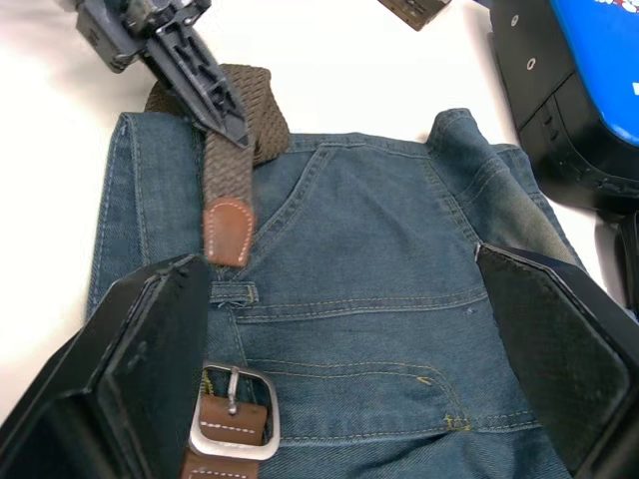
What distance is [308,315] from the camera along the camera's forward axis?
20.7 centimetres

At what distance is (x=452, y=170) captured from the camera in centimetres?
31.0

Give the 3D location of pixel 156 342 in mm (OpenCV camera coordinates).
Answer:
(-28, 18, 67)

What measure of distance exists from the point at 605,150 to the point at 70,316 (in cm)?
36.8

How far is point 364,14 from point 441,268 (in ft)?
0.947

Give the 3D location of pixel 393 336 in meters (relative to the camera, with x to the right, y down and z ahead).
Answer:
(0.042, 0.056, 0.220)

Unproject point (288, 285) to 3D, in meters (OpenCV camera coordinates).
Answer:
(-0.017, 0.026, 0.210)

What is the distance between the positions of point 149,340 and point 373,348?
0.162 m

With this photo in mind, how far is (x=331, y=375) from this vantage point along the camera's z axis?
0.628ft

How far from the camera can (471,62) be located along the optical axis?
42.8cm

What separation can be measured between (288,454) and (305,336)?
55mm

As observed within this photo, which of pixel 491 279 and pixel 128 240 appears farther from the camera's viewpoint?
pixel 128 240

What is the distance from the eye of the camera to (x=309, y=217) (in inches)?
9.30

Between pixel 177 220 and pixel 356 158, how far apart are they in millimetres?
135

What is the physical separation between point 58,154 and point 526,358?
235mm

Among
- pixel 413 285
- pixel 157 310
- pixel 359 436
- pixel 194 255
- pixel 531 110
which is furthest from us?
pixel 531 110

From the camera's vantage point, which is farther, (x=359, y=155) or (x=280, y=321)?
(x=359, y=155)

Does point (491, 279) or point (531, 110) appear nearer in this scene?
point (491, 279)

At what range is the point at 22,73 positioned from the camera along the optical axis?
0.220 metres

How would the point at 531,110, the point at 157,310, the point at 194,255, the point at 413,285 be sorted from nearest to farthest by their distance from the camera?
1. the point at 157,310
2. the point at 194,255
3. the point at 413,285
4. the point at 531,110

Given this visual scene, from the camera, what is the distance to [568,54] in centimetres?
31.7

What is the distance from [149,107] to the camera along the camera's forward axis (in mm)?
226

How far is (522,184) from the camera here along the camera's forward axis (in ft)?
1.058
